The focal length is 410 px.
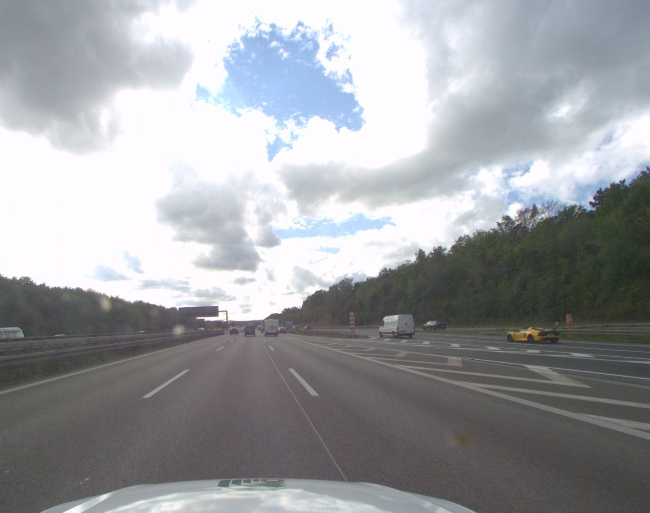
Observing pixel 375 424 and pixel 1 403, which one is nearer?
pixel 375 424

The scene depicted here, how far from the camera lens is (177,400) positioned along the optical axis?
7.74 m

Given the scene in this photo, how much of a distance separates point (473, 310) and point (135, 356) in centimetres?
6477

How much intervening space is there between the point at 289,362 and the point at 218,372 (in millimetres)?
4713

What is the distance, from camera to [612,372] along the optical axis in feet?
45.2

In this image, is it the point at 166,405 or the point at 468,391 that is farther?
the point at 468,391

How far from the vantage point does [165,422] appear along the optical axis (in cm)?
597

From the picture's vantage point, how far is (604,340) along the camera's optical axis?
1279 inches

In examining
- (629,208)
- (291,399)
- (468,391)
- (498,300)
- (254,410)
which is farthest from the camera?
(629,208)

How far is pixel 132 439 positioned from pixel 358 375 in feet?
27.4

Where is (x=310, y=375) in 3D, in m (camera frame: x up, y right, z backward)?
(-3.58, -0.52, -12.31)

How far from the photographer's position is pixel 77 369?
14057 mm

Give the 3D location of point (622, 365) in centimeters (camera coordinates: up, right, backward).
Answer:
(-380, 980, -1575)

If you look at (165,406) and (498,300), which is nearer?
(165,406)

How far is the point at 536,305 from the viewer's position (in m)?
61.8

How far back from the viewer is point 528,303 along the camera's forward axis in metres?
62.9

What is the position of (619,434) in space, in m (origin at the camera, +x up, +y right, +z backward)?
(-2.43, 3.89, -6.12)

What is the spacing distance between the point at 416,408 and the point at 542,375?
23.6ft

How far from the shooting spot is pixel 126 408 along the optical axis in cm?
696

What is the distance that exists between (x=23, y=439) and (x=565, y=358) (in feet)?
63.9

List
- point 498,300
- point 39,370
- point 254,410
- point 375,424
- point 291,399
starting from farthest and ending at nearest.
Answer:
point 498,300
point 39,370
point 291,399
point 254,410
point 375,424

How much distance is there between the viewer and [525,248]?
78.4 meters

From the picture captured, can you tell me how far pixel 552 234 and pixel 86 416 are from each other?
77.9 m
